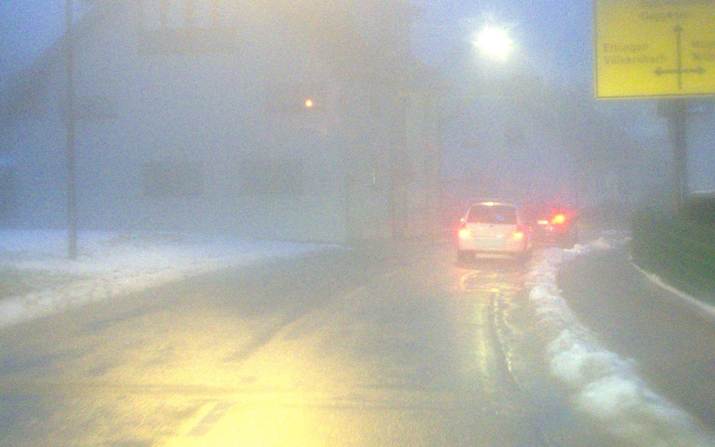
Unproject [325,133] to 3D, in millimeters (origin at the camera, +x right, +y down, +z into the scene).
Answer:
(-1036, -2834, 50858)

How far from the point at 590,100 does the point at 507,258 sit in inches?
441

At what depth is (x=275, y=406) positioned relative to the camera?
11.1 meters

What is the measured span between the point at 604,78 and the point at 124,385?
48.7ft

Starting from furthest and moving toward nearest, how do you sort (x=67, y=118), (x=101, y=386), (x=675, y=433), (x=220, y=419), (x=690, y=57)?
(x=67, y=118) → (x=690, y=57) → (x=101, y=386) → (x=220, y=419) → (x=675, y=433)

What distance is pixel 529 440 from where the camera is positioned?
32.3 feet

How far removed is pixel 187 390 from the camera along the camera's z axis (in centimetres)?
1172

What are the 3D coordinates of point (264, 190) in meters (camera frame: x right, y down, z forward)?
(-3.03, -1.07, 51.83)

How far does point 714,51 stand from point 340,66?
26858mm

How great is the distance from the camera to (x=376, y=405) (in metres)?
11.1

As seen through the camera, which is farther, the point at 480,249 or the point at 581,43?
the point at 480,249

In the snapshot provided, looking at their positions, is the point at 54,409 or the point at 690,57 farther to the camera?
the point at 690,57

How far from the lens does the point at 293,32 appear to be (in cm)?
5101

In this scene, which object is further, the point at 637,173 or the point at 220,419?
the point at 637,173

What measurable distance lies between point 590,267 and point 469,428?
15.3m

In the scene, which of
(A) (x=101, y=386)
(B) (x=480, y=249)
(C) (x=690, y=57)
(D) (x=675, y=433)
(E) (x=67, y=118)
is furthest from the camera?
(E) (x=67, y=118)

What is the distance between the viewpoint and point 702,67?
2483cm

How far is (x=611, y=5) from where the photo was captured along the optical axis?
25.1 meters

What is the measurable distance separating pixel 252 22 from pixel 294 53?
170 cm

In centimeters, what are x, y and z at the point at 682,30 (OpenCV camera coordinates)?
(509, -301, 2487)

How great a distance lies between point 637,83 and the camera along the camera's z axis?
25099 millimetres

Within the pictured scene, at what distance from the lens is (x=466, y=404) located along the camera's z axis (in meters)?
11.5

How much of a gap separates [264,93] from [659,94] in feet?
90.6
